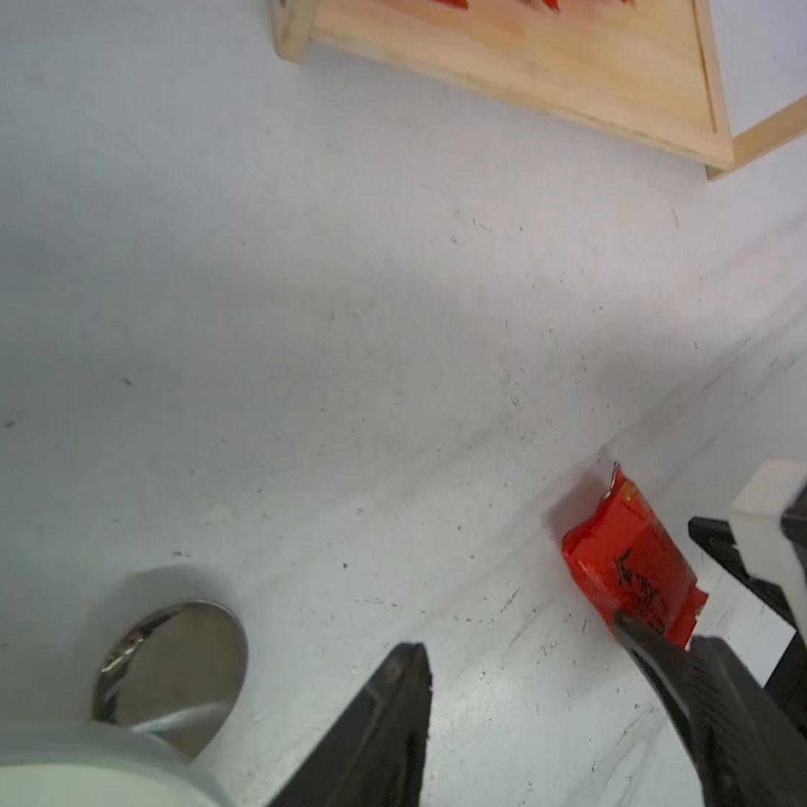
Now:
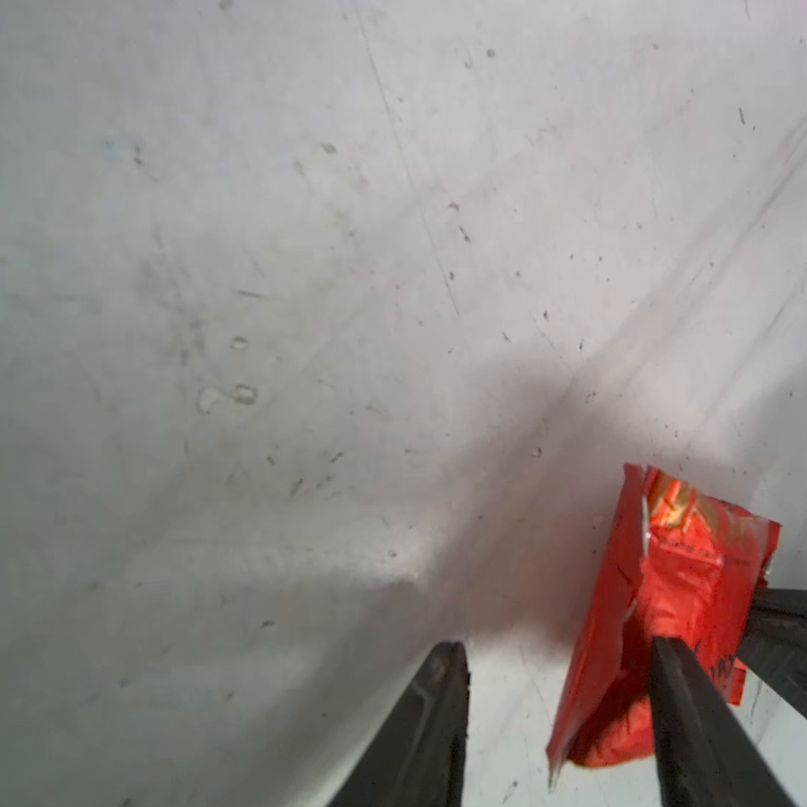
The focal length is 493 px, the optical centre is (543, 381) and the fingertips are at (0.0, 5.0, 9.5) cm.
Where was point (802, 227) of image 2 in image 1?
[725, 403]
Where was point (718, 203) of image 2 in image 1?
[678, 382]
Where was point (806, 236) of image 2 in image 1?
[727, 408]
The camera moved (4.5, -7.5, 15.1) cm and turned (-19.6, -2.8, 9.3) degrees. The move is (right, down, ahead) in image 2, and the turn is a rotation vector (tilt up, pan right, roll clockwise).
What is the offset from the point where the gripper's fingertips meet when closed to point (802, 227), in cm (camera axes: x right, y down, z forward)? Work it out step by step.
In image 1: (725, 403)
Lens distortion: small
Corrected for the turn = (725, 403) rotated by (19.6, 2.8, -9.3) degrees = (751, 194)
Disparity in x = 751 − 802 = -51 px
Pixels from centre = 751 − 543 = 208 px
Depth = (focal length × move right − pixels from centre × move ahead) ÷ disparity = (493 × 4.5 − 208 × 15.1) ÷ (-51) = (2218.5 − 3140.8) ÷ (-51) = -922.3 ÷ (-51) = 18.1 cm
Right of the camera ≈ 9.5 cm
Down from the camera ≈ -5.3 cm
Offset = (right, down, depth) − fingertips = (9.5, -5.3, 18.1) − (0.0, 5.0, 9.5) = (9.5, -10.3, 8.6) cm
Between the fingers? no
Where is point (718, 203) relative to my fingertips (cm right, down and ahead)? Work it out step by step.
In image 1: (678, 382)
Lens distortion: small, but non-square pixels can throw off triangulation
Estimated depth ≈ 14.9 cm
Right of the camera ≈ 5.3 cm
Down from the camera ≈ -5.0 cm
Offset = (right, down, depth) − fingertips = (5.3, -5.0, 14.9) − (0.0, 5.0, 9.5) = (5.3, -10.0, 5.4) cm
Between the fingers? no
